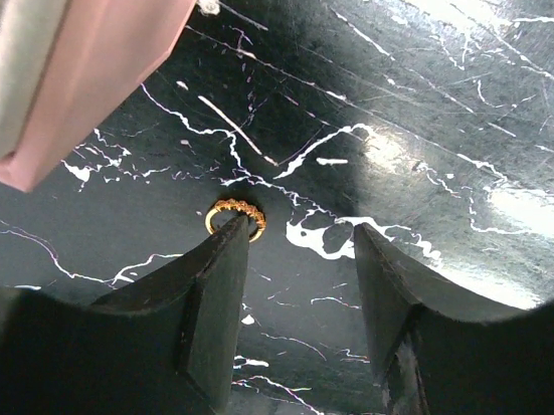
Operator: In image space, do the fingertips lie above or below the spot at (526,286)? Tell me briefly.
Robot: In the shot, the fingertips are above the spot at (526,286).
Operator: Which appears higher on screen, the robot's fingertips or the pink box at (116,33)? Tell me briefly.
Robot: The pink box at (116,33) is higher in the photo.
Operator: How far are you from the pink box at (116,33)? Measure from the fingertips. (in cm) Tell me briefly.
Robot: The fingertips are 10.7 cm from the pink box at (116,33).
